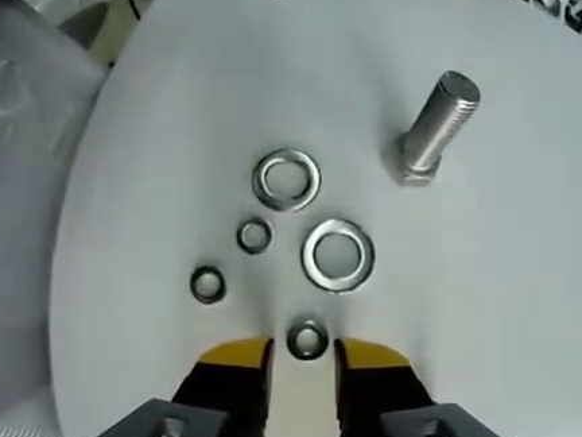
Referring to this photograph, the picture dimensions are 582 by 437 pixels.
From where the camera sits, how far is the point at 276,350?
0.12 m

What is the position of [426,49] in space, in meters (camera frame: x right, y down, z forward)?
(0.112, -0.139, 0.186)

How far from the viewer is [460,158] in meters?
0.15

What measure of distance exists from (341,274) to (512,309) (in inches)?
4.27

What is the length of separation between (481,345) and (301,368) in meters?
0.10

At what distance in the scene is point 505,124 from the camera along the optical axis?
0.534ft

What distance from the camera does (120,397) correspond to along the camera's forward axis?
0.370 ft

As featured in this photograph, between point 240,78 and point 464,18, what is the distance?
0.26 metres

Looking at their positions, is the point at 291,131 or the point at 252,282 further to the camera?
the point at 291,131

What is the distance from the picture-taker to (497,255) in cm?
13.3

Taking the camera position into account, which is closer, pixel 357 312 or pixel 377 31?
pixel 357 312

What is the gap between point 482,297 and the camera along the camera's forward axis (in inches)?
4.98

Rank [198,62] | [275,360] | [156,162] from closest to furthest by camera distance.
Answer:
[275,360], [156,162], [198,62]

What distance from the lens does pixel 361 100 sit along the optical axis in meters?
0.17

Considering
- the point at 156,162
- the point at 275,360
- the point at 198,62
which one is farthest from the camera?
the point at 198,62

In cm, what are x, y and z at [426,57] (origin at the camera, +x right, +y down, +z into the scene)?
(10.8, -12.8, 18.2)

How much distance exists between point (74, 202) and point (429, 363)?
0.757 ft

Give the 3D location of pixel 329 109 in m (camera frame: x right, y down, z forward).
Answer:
(0.023, -0.066, 0.164)

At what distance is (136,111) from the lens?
0.17 m

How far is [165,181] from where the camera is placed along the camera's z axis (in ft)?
0.50

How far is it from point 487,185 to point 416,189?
0.05m

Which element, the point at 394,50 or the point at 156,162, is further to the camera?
the point at 394,50

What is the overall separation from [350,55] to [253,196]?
0.13 m
